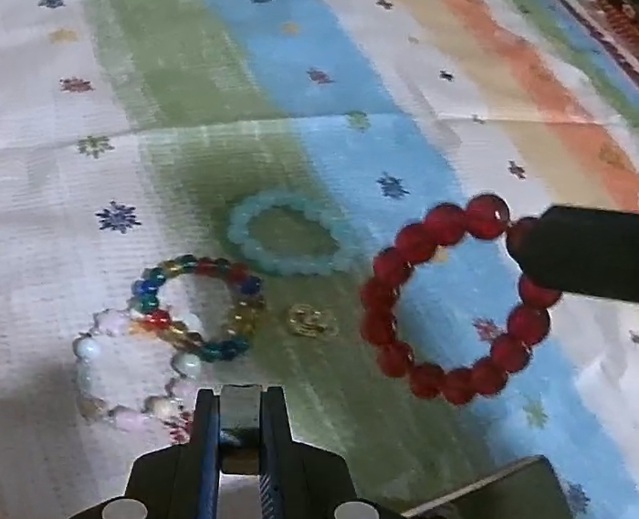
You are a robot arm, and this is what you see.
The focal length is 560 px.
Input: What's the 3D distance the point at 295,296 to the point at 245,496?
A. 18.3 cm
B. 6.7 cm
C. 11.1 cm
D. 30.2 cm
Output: C. 11.1 cm
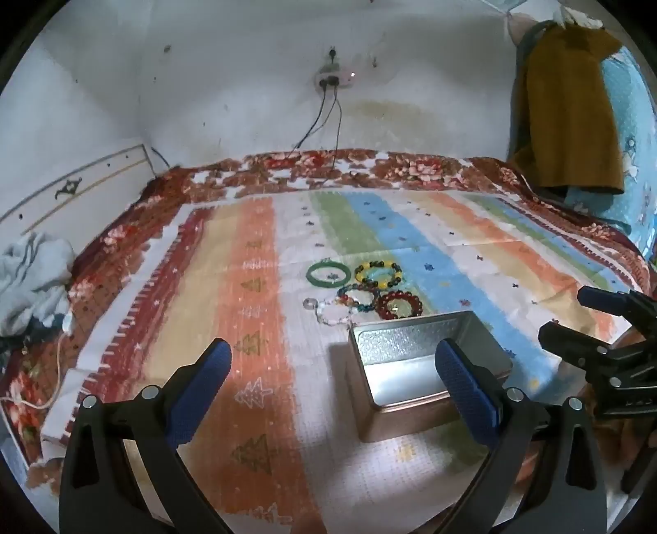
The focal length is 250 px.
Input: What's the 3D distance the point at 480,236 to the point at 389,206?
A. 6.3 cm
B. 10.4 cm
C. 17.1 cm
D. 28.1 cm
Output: D. 28.1 cm
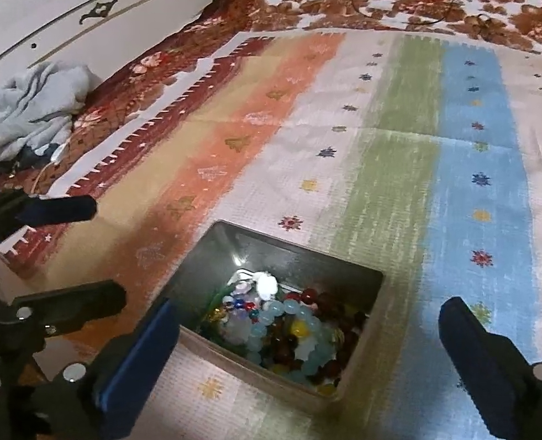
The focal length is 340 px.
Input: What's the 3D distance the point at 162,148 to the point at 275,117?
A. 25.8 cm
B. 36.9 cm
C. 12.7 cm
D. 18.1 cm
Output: D. 18.1 cm
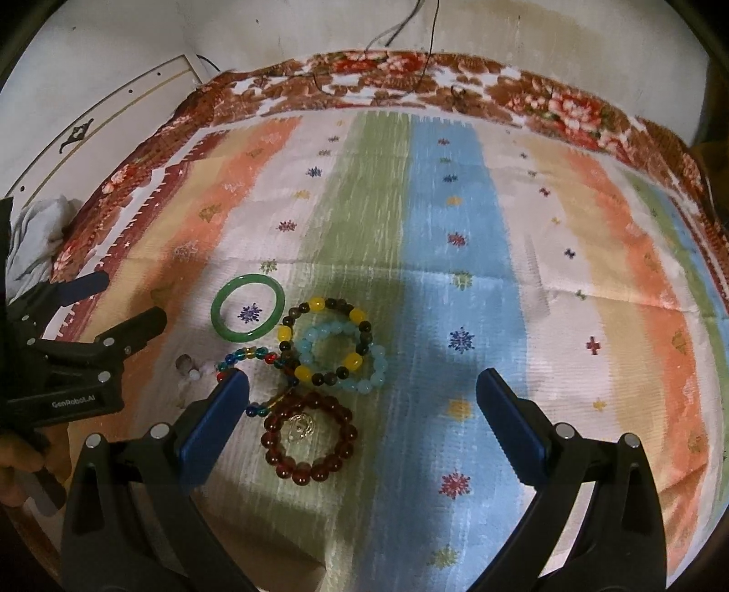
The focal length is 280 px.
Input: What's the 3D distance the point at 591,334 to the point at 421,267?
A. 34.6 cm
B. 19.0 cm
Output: B. 19.0 cm
